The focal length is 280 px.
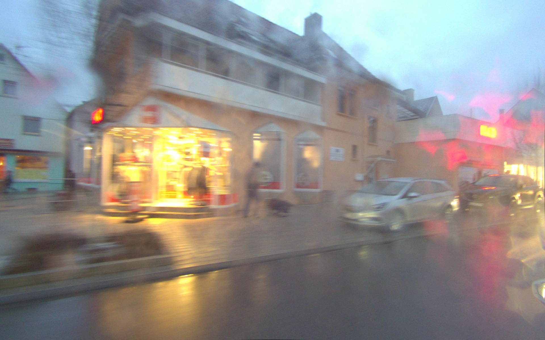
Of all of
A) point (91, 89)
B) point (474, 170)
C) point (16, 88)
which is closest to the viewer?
point (91, 89)

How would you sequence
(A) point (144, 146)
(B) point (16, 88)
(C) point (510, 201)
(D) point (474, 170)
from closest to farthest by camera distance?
(A) point (144, 146) < (C) point (510, 201) < (D) point (474, 170) < (B) point (16, 88)

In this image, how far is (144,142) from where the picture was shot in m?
9.18

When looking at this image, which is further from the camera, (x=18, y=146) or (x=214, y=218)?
(x=18, y=146)

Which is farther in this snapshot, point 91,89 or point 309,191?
point 309,191

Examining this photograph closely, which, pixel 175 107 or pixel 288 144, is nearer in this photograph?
pixel 175 107

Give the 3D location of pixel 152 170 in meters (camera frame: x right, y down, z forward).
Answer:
(-4.02, -0.06, 9.15)

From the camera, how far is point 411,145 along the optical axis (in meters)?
18.5

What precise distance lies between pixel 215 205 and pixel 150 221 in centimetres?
208

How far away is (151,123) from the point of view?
8.99 metres

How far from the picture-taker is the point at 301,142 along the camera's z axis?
13164mm

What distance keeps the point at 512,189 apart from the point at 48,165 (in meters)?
30.7

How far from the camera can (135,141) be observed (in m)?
10.2

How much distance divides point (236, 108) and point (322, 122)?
505 cm

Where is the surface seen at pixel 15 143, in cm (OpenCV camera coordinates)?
(-2026, -217, 2182)

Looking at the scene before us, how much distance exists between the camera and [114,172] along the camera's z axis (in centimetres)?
998

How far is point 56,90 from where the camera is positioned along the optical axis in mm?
4896

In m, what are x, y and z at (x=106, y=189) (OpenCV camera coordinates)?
(-5.90, 0.59, 9.83)

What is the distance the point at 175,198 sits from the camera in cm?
1139

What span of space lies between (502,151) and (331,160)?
14.2m

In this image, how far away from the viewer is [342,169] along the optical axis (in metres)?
15.8

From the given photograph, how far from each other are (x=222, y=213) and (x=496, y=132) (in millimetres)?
20309

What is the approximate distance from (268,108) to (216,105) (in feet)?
7.72
